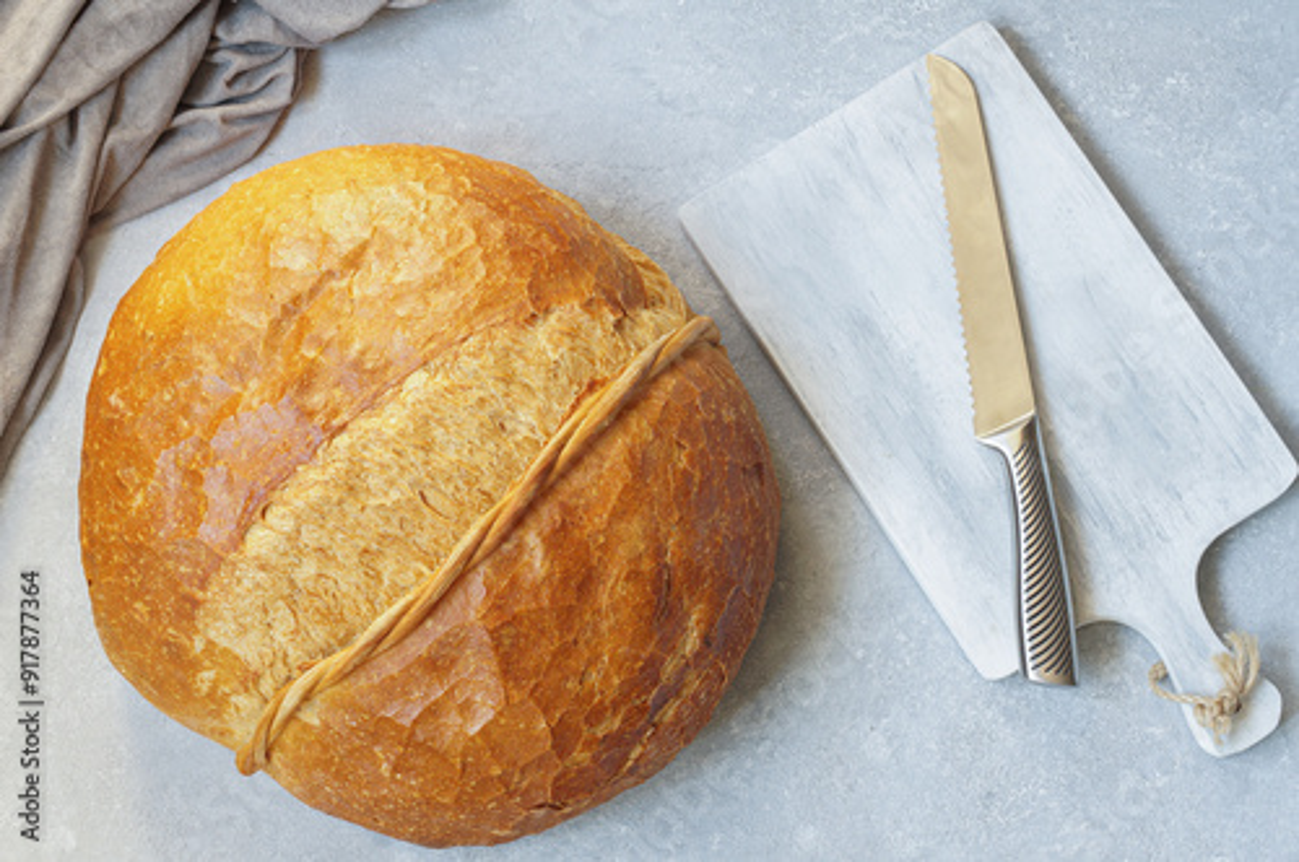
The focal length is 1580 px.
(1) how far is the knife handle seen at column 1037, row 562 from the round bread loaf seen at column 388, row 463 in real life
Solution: 34.0 cm
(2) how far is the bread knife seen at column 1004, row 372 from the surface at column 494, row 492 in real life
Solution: 28.9 cm
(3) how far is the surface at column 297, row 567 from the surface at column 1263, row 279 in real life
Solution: 53.6 cm
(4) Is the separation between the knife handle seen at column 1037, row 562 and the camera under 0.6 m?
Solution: No
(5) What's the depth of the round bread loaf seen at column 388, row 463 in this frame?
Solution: 70.5 cm
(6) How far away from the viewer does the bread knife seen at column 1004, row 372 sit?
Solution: 83.0 cm
